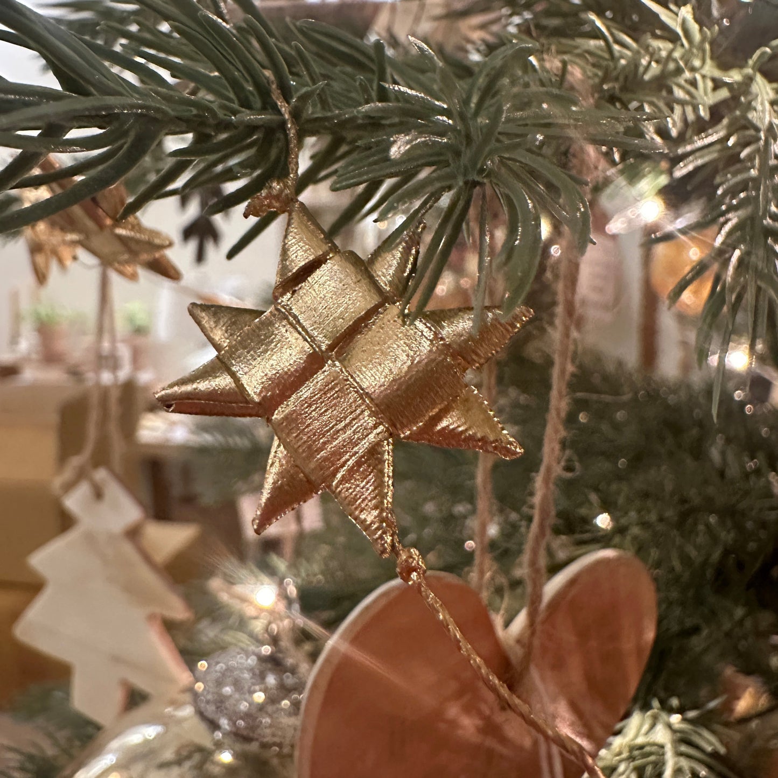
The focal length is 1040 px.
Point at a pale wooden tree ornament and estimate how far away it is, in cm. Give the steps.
Pixel: (105, 604)
Endpoints: (93, 473), (119, 713)
Size in pixels = sqrt((119 - 93)^2 + (713 - 473)^2) = 241 px
True size: about 7.3 cm
Depth = focal length * true size / size in pixels = 1040 * 7.3 / 241 = 31.5 cm
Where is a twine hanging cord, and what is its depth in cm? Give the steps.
Pixel: (99, 400)
Endpoints: (96, 494), (108, 268)
Size in pixels = sqrt((108 - 96)^2 + (494 - 268)^2) = 226 px
True size: about 7.1 cm
Depth = focal length * true size / size in pixels = 1040 * 7.1 / 226 = 32.7 cm
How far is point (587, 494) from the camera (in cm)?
27.0
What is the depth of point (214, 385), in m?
0.195
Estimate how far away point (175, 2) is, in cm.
19.0
